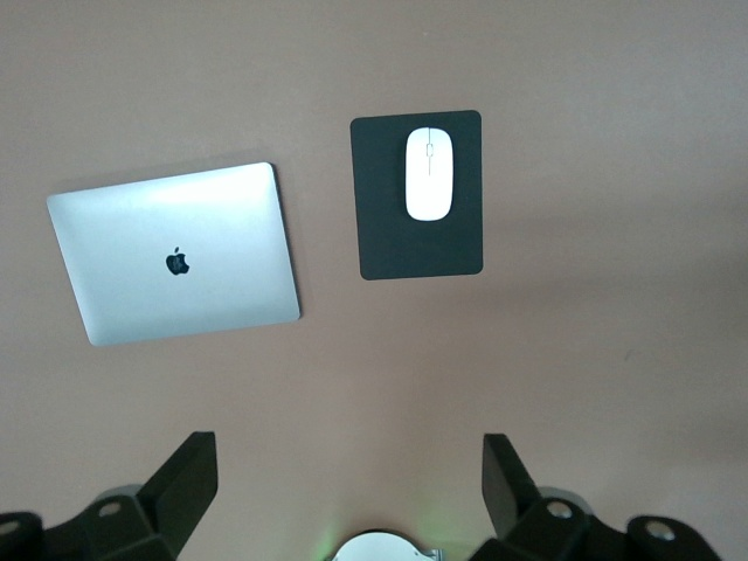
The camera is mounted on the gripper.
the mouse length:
4.4 in
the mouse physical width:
2.3 in
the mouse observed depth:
21.8 in
